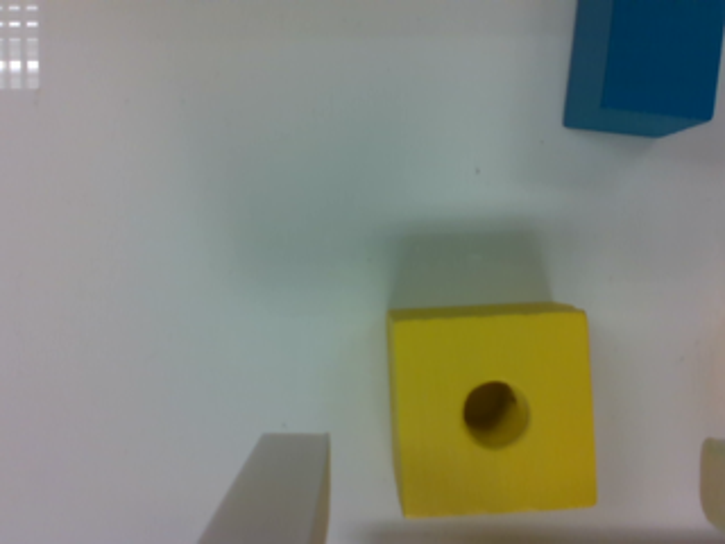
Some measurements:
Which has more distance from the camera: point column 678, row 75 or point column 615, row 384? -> Point column 615, row 384
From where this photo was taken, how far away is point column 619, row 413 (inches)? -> About 8.1 inches
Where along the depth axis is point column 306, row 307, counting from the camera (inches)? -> About 8.0 inches
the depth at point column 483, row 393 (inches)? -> About 7.8 inches
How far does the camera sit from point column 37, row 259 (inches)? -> About 7.8 inches
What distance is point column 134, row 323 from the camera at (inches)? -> About 7.9 inches
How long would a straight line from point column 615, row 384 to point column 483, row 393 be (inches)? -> About 1.6 inches
